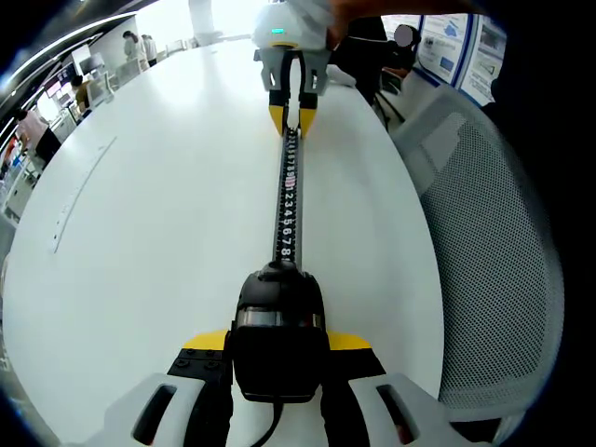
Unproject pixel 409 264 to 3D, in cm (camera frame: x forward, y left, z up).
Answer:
(17.8, -13.1, -2.9)

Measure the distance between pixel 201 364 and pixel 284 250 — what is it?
122mm

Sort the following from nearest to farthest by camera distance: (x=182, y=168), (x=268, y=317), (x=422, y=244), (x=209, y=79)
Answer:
(x=268, y=317)
(x=422, y=244)
(x=182, y=168)
(x=209, y=79)

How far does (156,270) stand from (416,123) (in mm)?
423

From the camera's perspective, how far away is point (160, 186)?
0.708 feet

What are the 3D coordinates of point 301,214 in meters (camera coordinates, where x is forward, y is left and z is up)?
(0.195, -0.015, 0.022)

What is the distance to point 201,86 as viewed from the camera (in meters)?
0.379

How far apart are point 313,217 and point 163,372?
8.52 inches

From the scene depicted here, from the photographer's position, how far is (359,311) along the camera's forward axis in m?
0.158

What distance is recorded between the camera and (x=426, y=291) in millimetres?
164

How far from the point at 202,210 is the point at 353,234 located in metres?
0.161

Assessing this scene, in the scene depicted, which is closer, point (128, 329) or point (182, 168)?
point (128, 329)

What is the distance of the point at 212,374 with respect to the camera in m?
0.064

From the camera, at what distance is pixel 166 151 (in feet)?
0.816

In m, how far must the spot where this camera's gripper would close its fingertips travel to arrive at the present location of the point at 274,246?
0.084

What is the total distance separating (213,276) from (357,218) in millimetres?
155

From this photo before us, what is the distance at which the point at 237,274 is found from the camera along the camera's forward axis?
0.171 meters

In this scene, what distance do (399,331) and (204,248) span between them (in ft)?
0.671

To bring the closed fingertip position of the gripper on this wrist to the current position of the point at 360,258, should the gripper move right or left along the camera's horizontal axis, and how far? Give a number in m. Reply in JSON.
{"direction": "right", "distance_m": 0.069}

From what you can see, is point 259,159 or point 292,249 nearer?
point 292,249

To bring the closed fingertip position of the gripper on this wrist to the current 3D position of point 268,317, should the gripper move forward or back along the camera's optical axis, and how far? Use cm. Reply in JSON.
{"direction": "back", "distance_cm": 4.0}

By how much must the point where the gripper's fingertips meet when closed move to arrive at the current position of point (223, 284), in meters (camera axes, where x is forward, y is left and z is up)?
(0.051, 0.059, 0.016)

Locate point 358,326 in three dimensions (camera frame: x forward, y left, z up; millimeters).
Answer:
(152, -64, -79)

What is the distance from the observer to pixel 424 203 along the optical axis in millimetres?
241

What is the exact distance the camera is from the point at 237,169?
0.227m

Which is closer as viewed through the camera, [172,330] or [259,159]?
[172,330]

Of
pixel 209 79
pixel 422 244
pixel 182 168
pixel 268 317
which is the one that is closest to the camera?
pixel 268 317
